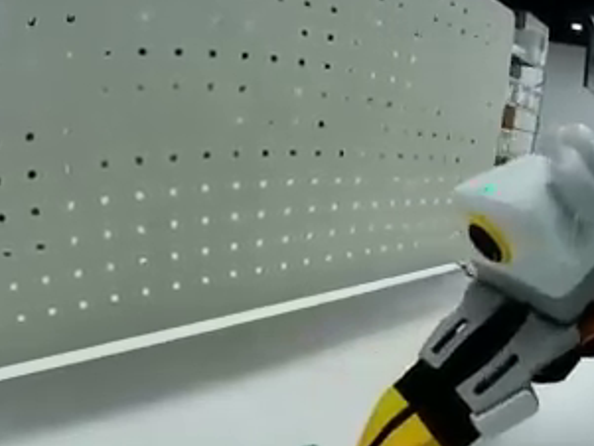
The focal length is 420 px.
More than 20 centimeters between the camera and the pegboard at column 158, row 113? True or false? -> True
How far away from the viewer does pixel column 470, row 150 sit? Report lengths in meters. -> About 0.484 meters
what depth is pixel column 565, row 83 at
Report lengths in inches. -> About 174.5 inches
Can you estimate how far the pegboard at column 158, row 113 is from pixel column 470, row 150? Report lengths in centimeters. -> About 37.2 centimeters
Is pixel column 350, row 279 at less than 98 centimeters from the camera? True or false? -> True
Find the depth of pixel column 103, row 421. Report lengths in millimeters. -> About 235 millimeters
